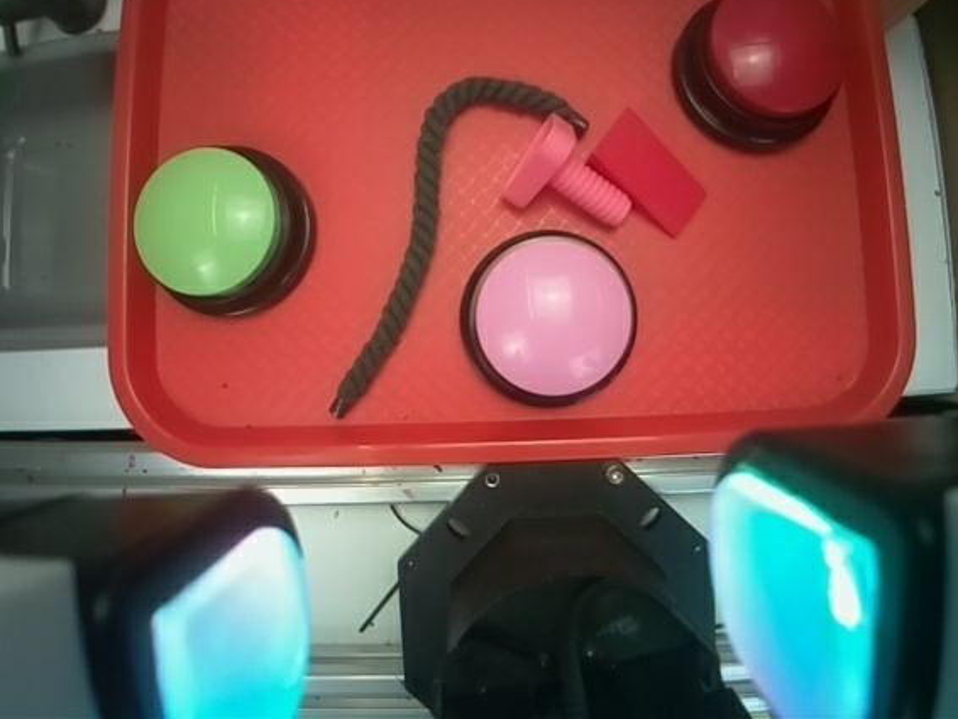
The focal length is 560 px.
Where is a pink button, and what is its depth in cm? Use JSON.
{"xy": [552, 317], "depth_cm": 25.2}
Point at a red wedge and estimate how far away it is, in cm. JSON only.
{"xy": [652, 170], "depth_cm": 27.8}
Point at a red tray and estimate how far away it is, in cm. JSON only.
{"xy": [337, 9], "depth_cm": 29.5}
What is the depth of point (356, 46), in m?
0.294
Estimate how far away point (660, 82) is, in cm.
29.6
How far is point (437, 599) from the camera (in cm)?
25.2
